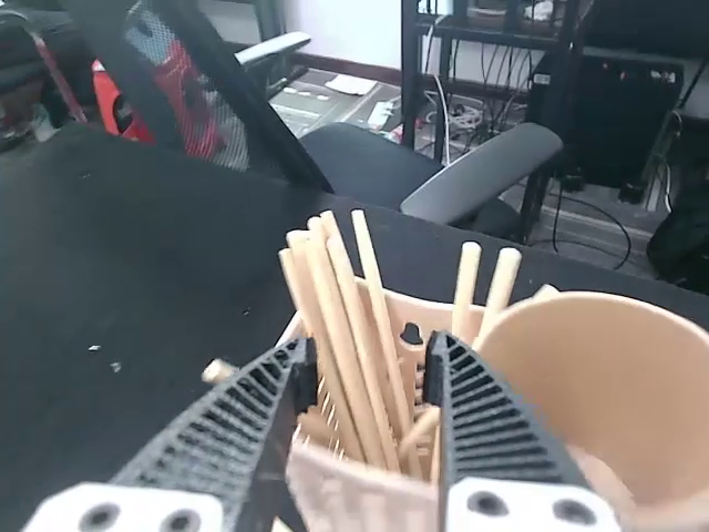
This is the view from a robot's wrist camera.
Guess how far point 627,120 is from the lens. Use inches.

58.1 in

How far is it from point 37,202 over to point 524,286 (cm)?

49.5 cm

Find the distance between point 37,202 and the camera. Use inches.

21.1 in

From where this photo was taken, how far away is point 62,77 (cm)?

146.9 cm

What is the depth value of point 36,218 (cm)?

51.6 cm

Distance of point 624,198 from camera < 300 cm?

yes

